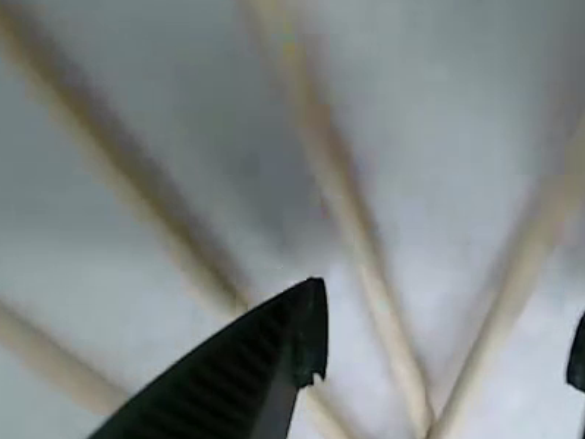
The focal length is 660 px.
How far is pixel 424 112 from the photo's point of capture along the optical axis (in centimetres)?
11.2

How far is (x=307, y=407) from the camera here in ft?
0.469

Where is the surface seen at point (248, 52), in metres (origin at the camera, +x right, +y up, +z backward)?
(-0.007, 0.028, -0.111)

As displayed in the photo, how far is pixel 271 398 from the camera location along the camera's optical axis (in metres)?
0.103

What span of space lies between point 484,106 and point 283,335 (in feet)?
0.171

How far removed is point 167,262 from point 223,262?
11 mm

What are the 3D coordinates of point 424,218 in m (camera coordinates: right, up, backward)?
(0.024, 0.000, -0.120)

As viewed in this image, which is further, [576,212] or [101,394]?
[101,394]

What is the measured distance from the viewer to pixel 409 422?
5.60 inches

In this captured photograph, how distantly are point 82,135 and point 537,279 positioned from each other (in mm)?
87

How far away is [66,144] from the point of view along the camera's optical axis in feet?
0.401

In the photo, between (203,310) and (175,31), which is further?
(203,310)

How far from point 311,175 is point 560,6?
50mm

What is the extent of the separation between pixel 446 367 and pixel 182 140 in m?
0.069

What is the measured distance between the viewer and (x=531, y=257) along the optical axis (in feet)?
0.396

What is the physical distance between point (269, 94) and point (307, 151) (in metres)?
0.012

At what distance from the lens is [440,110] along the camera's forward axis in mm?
111

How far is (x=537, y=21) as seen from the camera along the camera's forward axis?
0.338 feet

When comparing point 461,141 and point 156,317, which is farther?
point 156,317

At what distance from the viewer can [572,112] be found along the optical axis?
0.108 m

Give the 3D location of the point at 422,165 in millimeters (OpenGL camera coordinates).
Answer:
(23, 10, -116)
